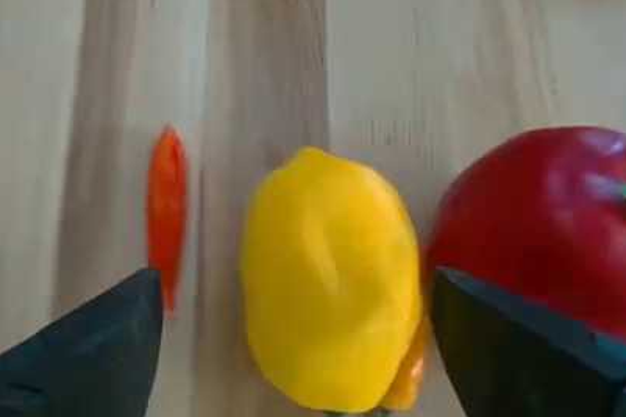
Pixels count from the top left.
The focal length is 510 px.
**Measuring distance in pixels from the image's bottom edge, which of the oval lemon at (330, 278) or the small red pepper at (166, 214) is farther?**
The small red pepper

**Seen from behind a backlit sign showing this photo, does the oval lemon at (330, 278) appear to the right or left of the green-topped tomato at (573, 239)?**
Right

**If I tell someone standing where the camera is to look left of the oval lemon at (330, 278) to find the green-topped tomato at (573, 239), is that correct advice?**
No

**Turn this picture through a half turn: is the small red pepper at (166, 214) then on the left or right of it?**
Right

